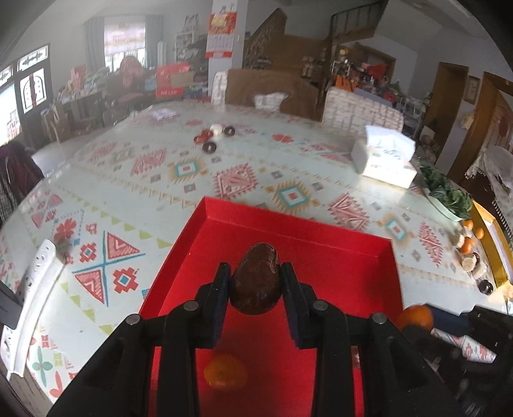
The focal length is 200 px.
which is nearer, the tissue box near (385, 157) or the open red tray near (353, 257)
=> The open red tray
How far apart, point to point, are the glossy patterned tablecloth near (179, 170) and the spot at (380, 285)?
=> 0.340 m
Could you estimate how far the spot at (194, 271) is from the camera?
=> 0.186 m
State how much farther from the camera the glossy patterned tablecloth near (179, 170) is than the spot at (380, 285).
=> 0.123 m
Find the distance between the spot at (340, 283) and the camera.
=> 0.190 m
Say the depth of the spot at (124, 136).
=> 0.414 m
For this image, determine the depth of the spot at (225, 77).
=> 0.713 m
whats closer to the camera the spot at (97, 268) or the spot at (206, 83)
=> The spot at (97, 268)
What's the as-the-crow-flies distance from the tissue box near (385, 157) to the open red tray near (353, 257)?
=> 0.241 m
